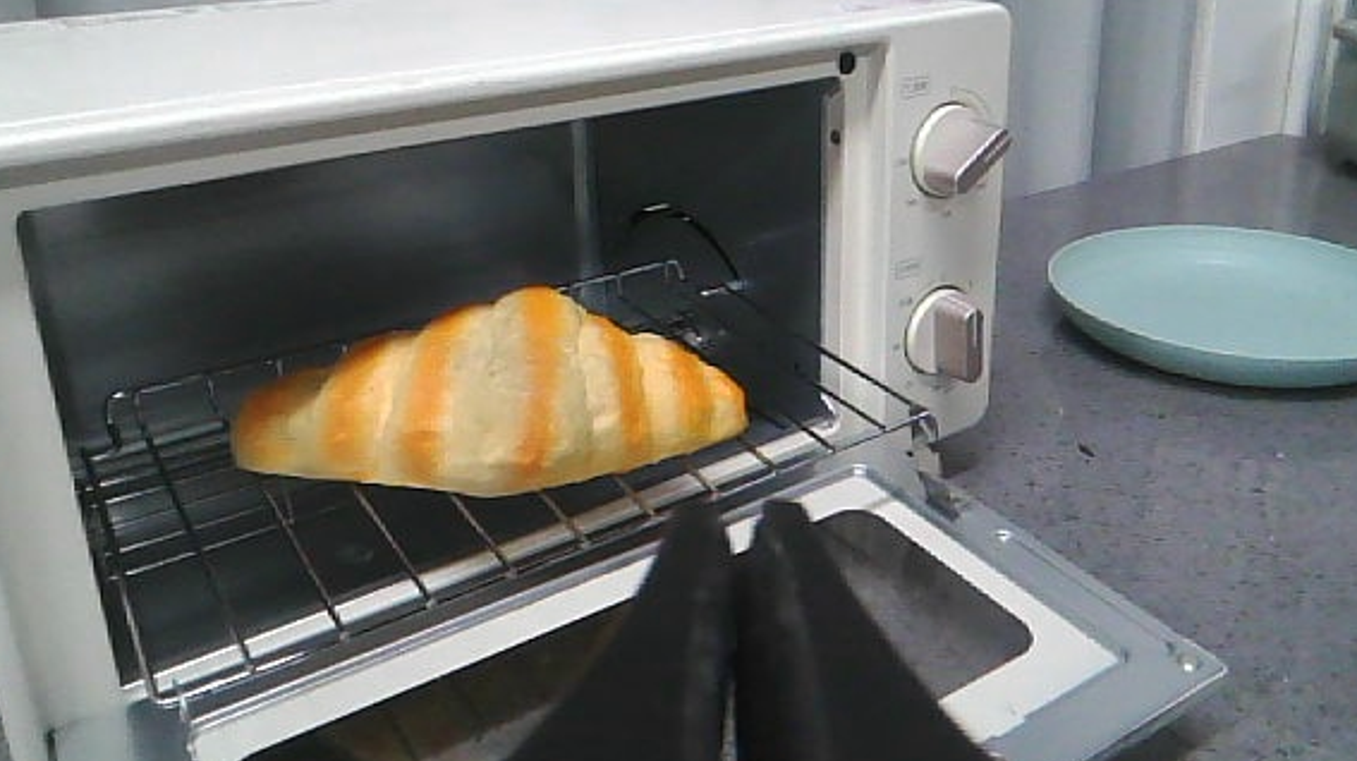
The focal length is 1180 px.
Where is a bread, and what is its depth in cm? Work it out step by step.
Pixel: (522, 393)
Endpoints: (236, 453), (692, 354)
Size in the image = sqrt((692 - 236)^2 + (453 - 354)^2) = 467 px
Real size: about 14.6 cm
Depth = focal length * real size / size in the image = 1180 * 14.6 / 467 = 36.9 cm
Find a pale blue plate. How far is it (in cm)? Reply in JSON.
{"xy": [1224, 305], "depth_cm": 64.2}
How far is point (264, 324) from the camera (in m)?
0.502
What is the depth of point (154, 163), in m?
0.284
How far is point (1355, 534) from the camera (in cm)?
44.7
